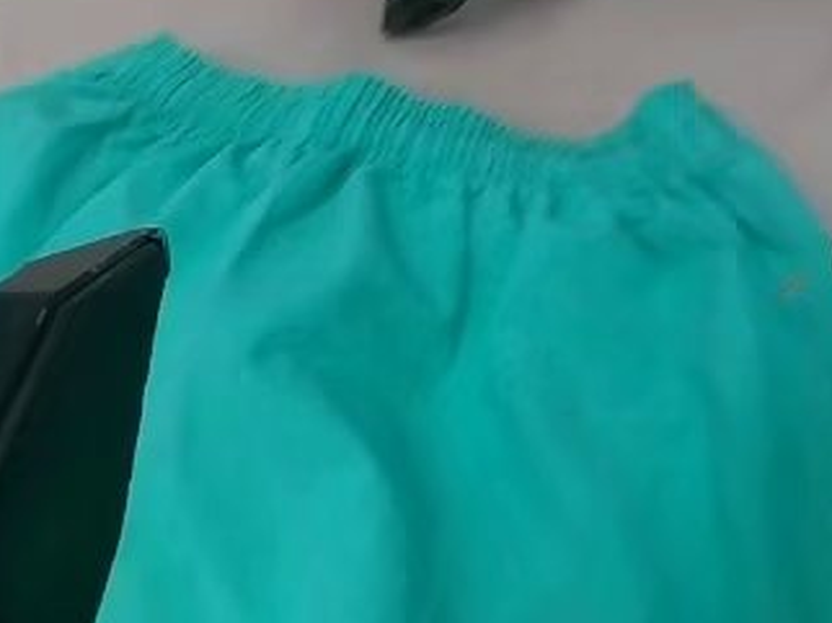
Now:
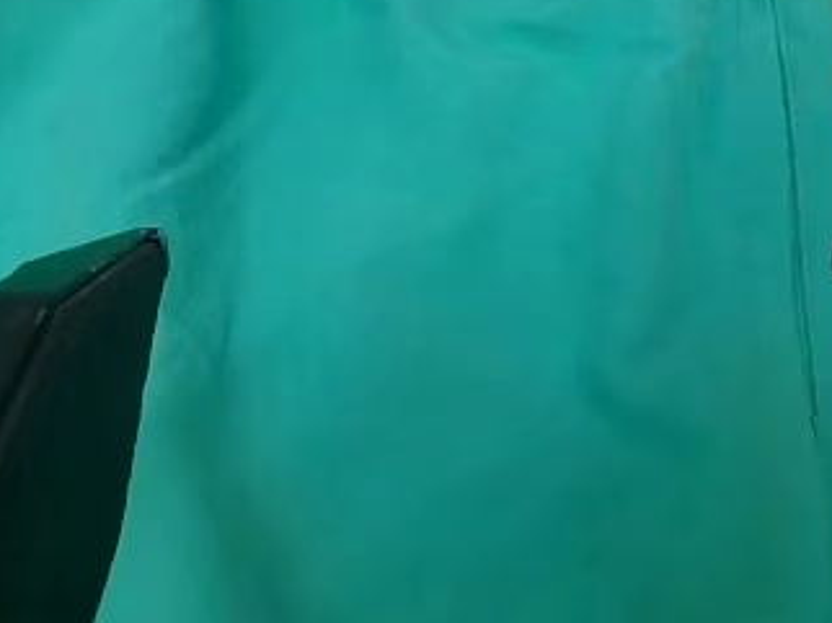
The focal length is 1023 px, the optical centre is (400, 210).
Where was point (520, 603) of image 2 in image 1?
out of view
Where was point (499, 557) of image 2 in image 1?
out of view
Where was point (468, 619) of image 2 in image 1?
out of view
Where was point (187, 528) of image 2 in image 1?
out of view
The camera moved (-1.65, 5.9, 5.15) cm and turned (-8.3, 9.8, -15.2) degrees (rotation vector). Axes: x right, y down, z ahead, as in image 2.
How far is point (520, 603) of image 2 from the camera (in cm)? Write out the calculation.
Match in image 1: out of view, so can't triangulate
Depth ≈ 14.4 cm
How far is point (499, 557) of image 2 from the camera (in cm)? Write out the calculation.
Match in image 1: out of view, so can't triangulate
Depth ≈ 14.7 cm
